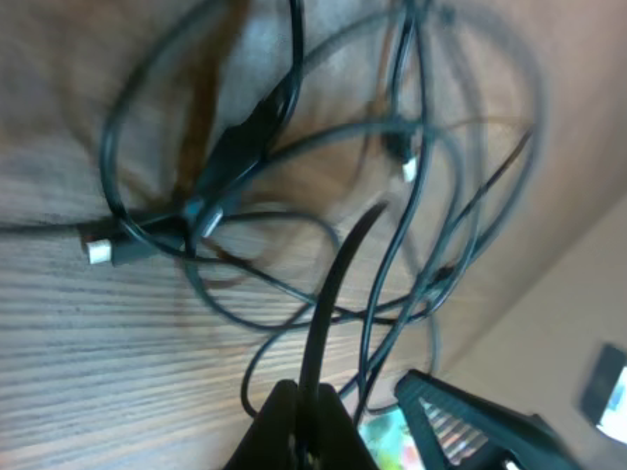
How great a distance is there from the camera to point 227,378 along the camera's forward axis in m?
0.27

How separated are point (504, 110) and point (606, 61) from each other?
0.371ft

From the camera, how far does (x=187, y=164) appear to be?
141 mm

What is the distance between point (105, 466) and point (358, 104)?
0.23m

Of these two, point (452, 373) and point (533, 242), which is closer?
point (533, 242)

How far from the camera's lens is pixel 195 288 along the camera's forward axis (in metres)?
0.19

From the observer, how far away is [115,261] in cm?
14.9

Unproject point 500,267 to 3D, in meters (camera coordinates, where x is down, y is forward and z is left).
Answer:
(0.039, 0.553, -0.227)

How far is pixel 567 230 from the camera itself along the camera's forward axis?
0.68 meters

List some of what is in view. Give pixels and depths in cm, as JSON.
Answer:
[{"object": "silvery-tipped plug", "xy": [100, 249], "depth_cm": 14.1}]

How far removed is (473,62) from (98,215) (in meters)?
0.17

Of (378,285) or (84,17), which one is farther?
(378,285)

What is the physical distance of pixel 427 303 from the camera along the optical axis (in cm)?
44.3

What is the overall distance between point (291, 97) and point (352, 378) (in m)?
0.36

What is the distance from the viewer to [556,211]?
0.54 m

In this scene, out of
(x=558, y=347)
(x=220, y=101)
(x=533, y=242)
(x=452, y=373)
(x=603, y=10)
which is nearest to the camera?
(x=220, y=101)

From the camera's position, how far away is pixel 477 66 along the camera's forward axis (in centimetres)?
20.9

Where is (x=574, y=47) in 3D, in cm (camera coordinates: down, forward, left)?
(-10.8, 26.2, -15.0)
